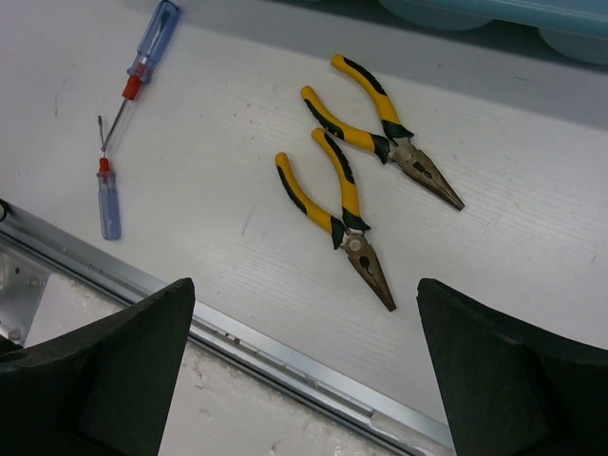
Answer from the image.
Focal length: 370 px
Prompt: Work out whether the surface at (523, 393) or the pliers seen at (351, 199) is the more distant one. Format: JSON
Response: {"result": "pliers seen at (351, 199)"}

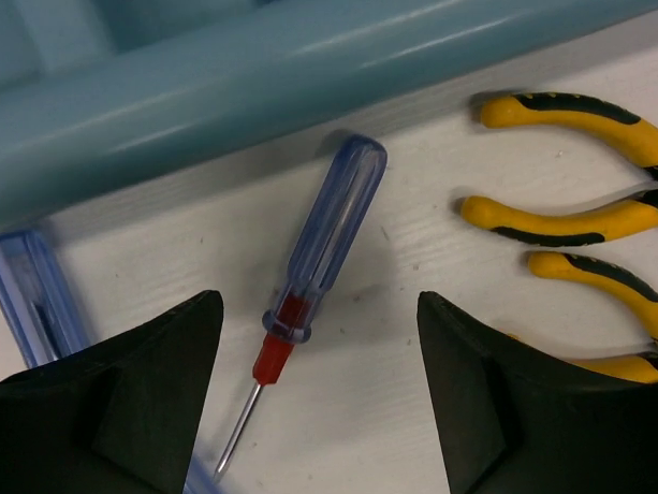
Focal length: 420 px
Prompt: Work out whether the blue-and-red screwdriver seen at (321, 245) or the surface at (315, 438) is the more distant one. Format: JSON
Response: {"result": "surface at (315, 438)"}

